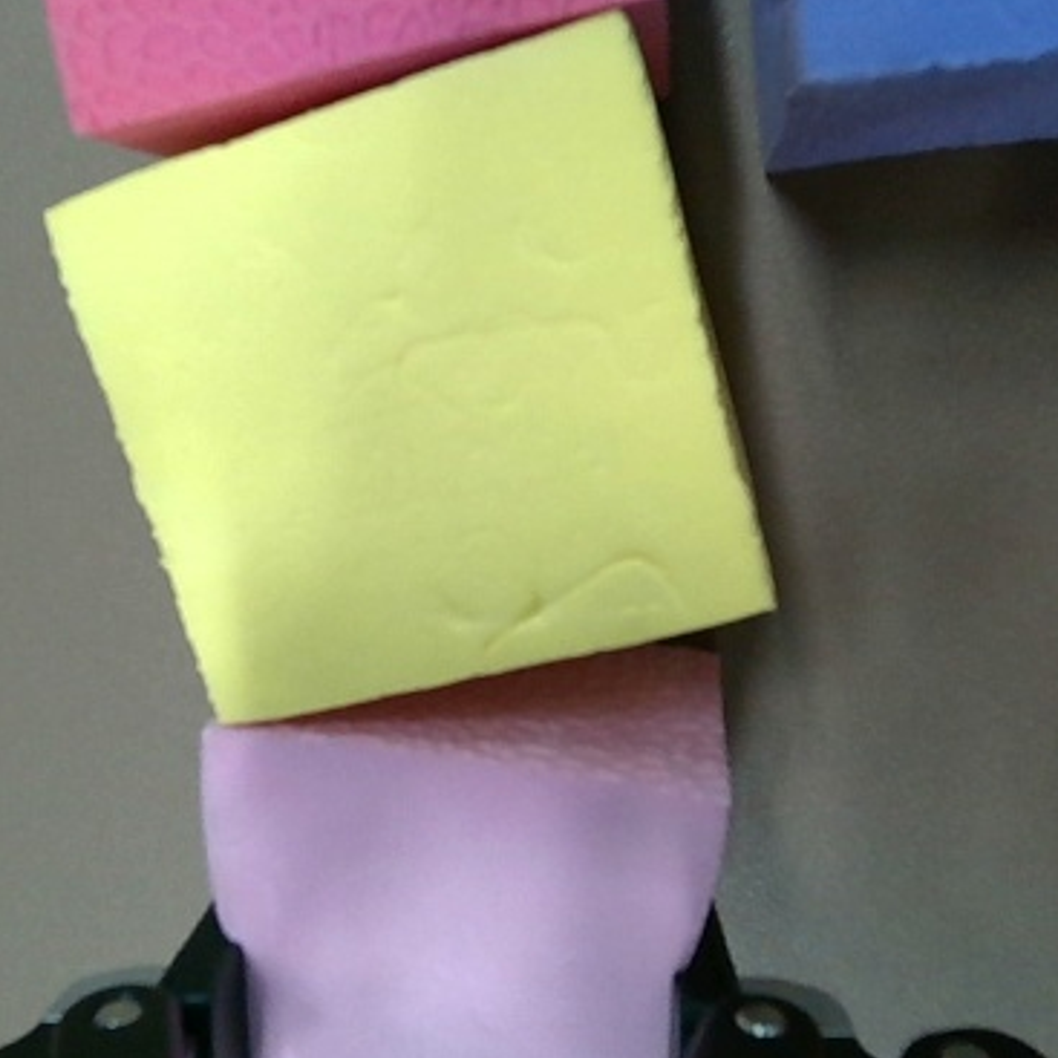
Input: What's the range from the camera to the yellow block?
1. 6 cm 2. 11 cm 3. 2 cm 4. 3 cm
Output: 2. 11 cm
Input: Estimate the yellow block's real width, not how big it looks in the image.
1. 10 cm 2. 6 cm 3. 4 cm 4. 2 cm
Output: 2. 6 cm
